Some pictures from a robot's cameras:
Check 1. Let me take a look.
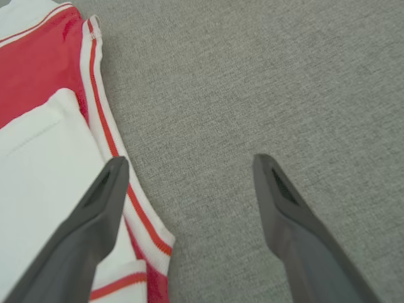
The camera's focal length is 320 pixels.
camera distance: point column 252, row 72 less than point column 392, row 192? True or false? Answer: False
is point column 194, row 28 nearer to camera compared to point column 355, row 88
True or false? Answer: False
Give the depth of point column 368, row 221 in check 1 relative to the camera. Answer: 12.8 cm
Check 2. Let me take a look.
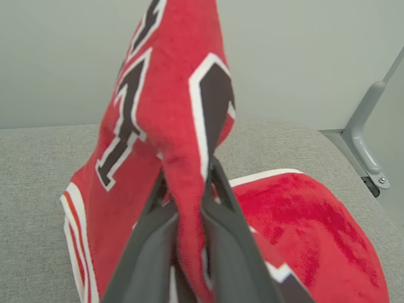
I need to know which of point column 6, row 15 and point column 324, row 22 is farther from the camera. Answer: Point column 324, row 22
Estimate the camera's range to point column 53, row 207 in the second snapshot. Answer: 28.8 cm
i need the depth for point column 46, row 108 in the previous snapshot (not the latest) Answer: 18.4 cm
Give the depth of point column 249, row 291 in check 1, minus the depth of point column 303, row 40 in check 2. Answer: -56.0 cm
